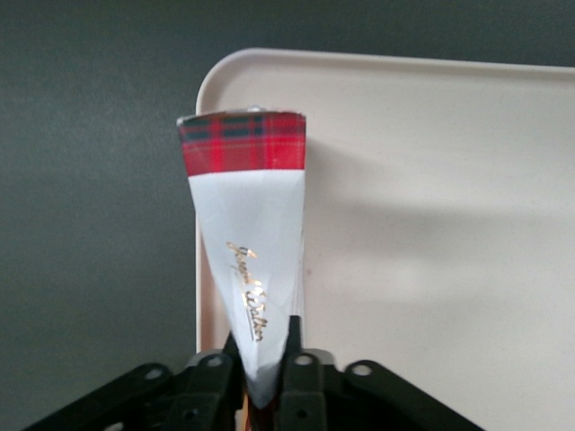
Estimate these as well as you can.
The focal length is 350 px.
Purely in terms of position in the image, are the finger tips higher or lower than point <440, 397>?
The finger tips are higher in the image.
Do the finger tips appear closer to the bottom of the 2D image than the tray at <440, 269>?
Yes.
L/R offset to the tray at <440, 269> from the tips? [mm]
I'd say 106 millimeters right.
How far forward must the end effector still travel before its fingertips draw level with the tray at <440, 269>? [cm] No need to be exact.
5 centimeters more.
